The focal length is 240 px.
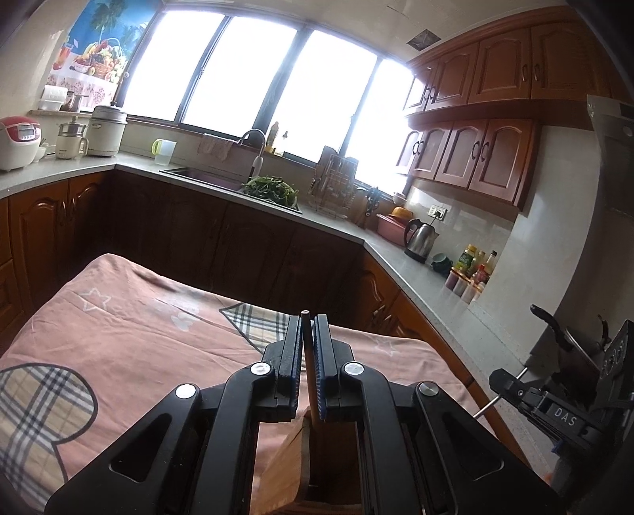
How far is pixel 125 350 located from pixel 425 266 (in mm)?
1386

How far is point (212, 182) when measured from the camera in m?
1.34

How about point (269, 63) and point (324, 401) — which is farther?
point (269, 63)

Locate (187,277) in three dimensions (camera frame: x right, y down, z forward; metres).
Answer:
(-0.642, 0.096, 1.225)

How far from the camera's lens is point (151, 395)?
20.7cm

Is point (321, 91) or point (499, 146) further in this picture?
point (321, 91)

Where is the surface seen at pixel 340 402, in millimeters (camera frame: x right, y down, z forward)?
(11, 46, 69)

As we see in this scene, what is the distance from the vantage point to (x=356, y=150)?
179.5 cm

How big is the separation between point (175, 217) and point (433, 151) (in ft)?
4.93

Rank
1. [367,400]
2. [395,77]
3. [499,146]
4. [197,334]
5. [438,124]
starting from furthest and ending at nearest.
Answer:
[395,77] > [438,124] > [499,146] > [197,334] > [367,400]

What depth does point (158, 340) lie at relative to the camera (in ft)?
0.94

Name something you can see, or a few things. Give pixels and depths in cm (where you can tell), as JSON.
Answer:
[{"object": "sink", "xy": [206, 176]}, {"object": "wooden holder", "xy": [293, 455], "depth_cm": 12.2}, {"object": "thin wooden stick", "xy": [307, 356]}, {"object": "kettle", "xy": [419, 239], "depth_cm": 131.7}, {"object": "pink cloth", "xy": [150, 329], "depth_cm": 29.6}, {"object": "dish rack", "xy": [333, 185], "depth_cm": 149.6}]

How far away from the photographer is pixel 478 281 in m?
0.92

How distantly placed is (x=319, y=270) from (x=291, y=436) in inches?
45.33

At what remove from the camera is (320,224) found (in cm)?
119.9

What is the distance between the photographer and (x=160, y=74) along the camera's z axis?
1.31 m

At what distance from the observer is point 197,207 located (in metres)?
1.09

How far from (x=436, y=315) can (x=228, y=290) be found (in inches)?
40.79
